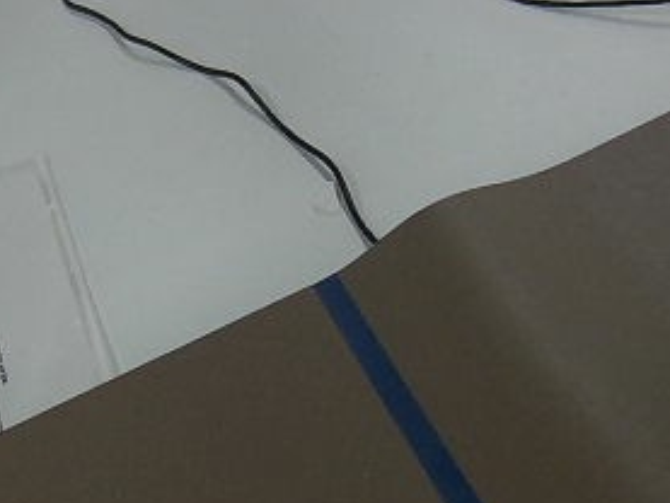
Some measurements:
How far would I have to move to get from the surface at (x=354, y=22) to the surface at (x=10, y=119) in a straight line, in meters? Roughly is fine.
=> roughly 0.21 m
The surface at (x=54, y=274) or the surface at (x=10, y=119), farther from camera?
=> The surface at (x=10, y=119) is further away.
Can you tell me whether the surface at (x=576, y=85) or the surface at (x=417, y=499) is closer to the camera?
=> The surface at (x=417, y=499) is closer to the camera.
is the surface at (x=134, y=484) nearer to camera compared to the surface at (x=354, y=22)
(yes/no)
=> Yes
